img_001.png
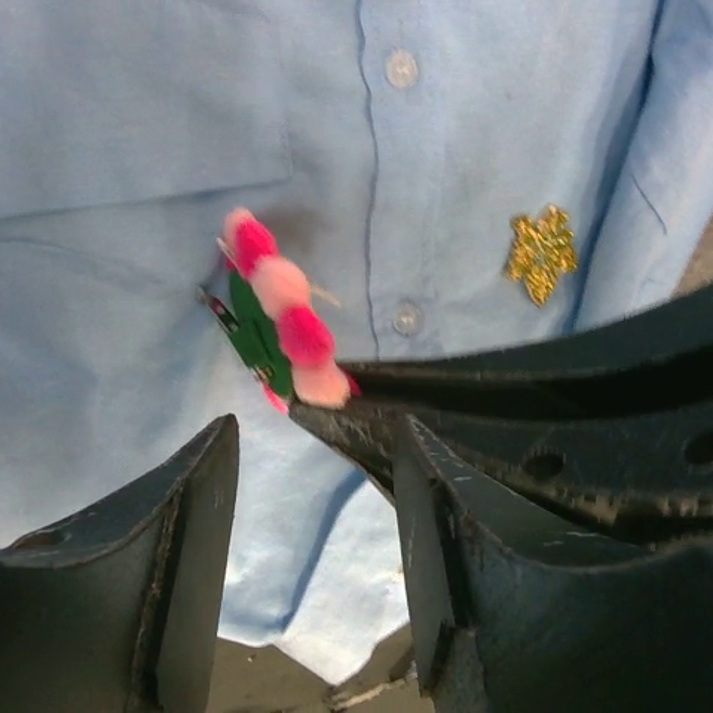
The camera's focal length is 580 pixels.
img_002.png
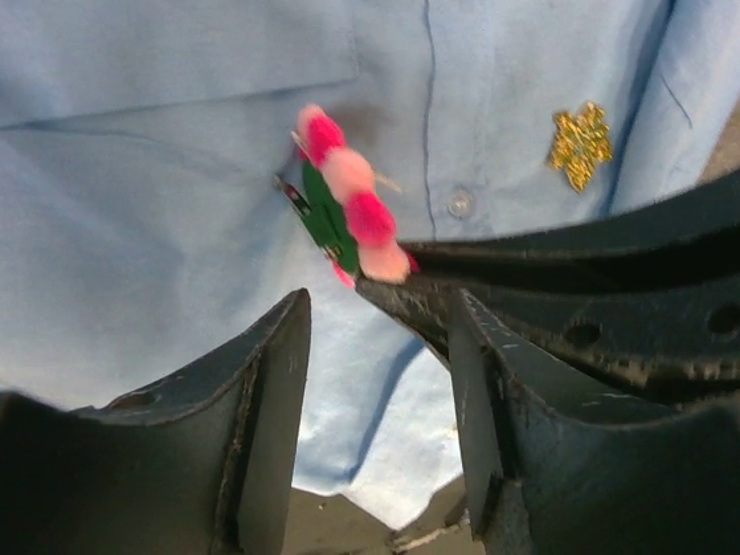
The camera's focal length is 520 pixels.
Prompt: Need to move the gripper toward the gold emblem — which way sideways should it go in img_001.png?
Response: right

